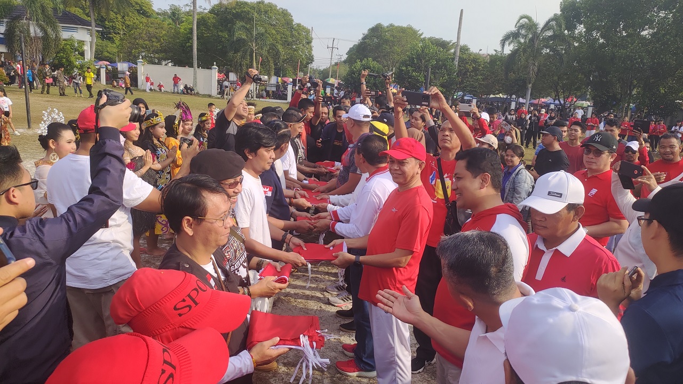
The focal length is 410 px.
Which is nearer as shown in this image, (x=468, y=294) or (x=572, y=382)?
(x=572, y=382)

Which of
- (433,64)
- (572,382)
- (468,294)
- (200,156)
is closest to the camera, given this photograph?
(572,382)

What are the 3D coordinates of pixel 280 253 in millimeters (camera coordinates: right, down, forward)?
(-463, 467, 3096)

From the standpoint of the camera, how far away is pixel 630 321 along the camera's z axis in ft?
5.31

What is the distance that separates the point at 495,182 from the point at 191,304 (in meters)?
2.12

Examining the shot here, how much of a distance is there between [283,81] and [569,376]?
184 ft

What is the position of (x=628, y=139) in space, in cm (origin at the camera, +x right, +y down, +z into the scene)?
(925, -169, 1304)

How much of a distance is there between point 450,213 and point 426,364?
146 centimetres

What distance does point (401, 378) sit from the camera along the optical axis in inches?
118

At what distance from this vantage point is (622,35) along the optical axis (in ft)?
93.0

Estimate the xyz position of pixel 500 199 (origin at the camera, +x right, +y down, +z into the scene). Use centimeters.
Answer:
(108, 5, 276)

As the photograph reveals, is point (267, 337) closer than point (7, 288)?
No

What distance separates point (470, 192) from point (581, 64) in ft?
112

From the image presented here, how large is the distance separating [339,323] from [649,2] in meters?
33.6

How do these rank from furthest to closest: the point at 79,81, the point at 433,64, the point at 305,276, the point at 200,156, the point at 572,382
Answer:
the point at 433,64 → the point at 79,81 → the point at 305,276 → the point at 200,156 → the point at 572,382

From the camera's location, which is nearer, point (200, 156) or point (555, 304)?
point (555, 304)

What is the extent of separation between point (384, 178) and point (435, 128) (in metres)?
3.48

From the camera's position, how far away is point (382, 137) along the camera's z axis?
385 cm

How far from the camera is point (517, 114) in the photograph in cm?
2750

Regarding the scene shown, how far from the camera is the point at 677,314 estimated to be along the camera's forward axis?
60.4 inches

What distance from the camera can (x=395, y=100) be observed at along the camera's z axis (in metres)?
4.95

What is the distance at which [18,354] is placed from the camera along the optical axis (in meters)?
1.80

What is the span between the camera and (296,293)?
517 centimetres
